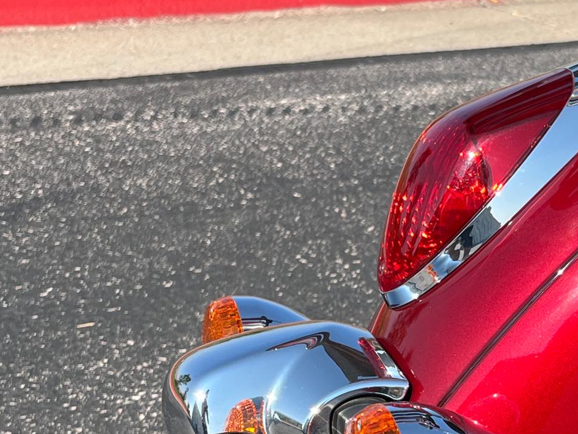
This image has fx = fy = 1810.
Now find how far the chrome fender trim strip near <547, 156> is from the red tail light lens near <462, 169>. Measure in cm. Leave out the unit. 5.3
